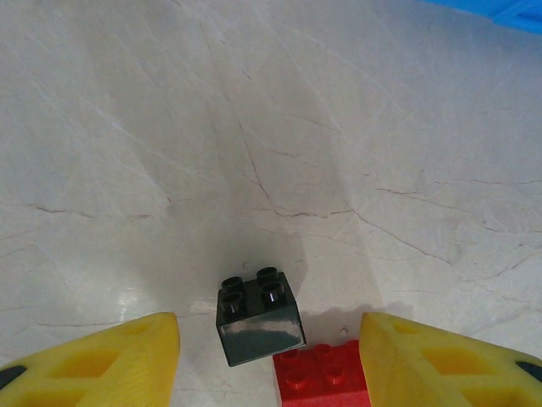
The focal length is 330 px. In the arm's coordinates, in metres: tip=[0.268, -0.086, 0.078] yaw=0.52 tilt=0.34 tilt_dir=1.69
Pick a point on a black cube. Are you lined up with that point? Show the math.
Black cube: at (258, 315)
Where the gripper would land: (249, 263)
Error right in the picture ~ 0.000 m
Error up in the picture ~ -0.012 m
Picture right, in the arm's axes = (cos(yaw), sin(yaw)) = (cos(0.52), sin(0.52)) = (0.868, 0.497)
Picture up, in the arm's axes = (-sin(yaw), cos(yaw)) = (-0.497, 0.868)
Move = error right * picture right + error up * picture up = 0.000 * (0.868, 0.497) + (-0.012) * (-0.497, 0.868) = (0.006, -0.010) m
Goal = tip + move = (0.268, -0.086) + (0.006, -0.010) = (0.274, -0.096) m
Distance to move = sqrt(0.006**2 + (-0.010)**2) = 0.012 m
Lined up (within 0.02 m)? 0.012 < 0.02, so yes
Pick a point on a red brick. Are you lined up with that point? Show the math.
Red brick: at (325, 374)
Where the gripper would land: (249, 263)
Error right in the picture ~ 0.029 m
Error up in the picture ~ -0.043 m
Picture right, in the arm's axes = (cos(yaw), sin(yaw)) = (cos(0.52), sin(0.52)) = (0.868, 0.497)
Picture up, in the arm's axes = (-sin(yaw), cos(yaw)) = (-0.497, 0.868)
Move = error right * picture right + error up * picture up = 0.029 * (0.868, 0.497) + (-0.043) * (-0.497, 0.868) = (0.047, -0.023) m
Goal = tip + move = (0.268, -0.086) + (0.047, -0.023) = (0.315, -0.109) m
Distance to move = sqrt(0.047**2 + (-0.023)**2) = 0.052 m
Lined up (within 0.02 m)? 0.052 >= 0.02, so no
